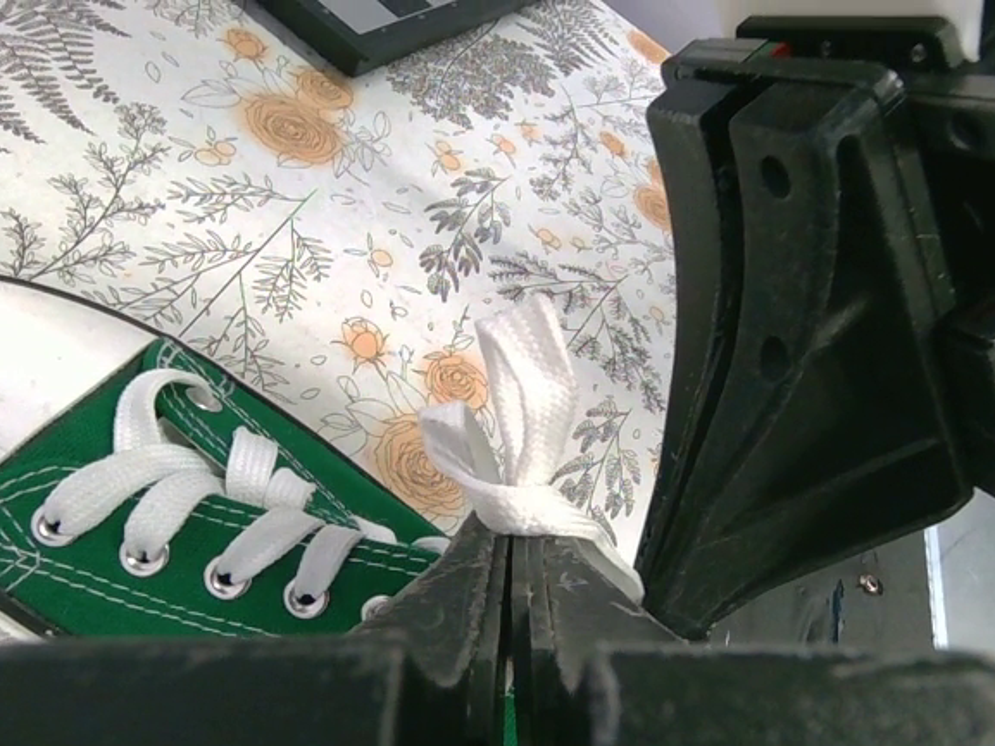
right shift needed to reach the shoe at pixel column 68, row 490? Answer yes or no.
no

